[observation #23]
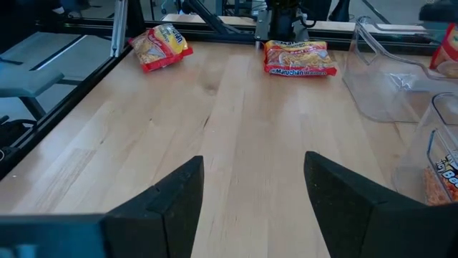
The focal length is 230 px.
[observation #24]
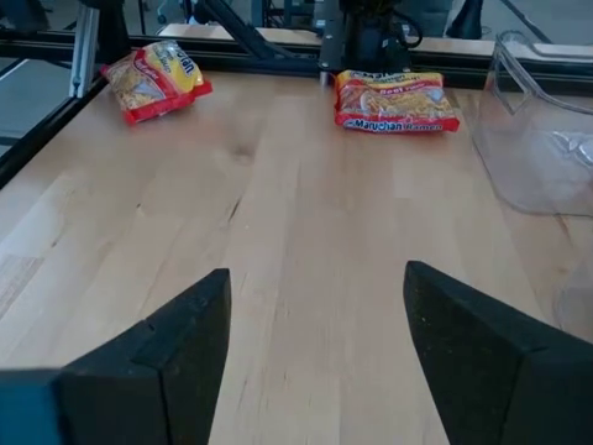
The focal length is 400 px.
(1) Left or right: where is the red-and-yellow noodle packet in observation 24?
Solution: Right.
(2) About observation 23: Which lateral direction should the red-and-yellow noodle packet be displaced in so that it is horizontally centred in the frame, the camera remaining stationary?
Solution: Left.
